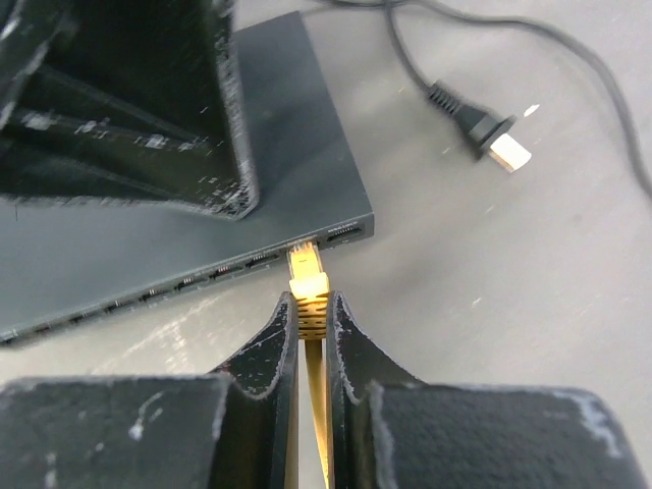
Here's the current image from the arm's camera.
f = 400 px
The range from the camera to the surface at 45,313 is 14.2 cm.
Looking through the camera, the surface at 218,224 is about 14.4 cm away.
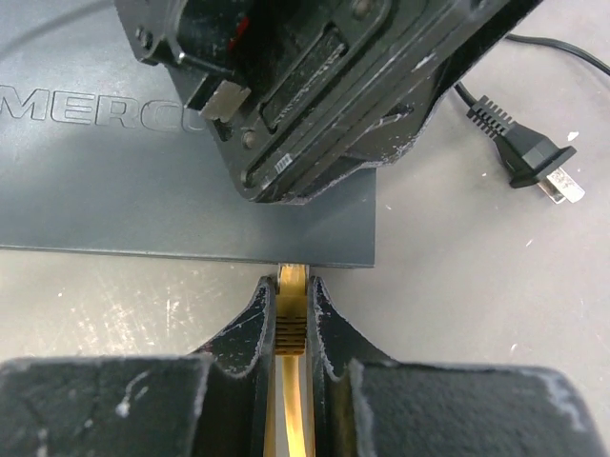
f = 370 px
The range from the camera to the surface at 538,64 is 18.2 cm.
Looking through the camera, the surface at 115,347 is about 14.5 cm away.
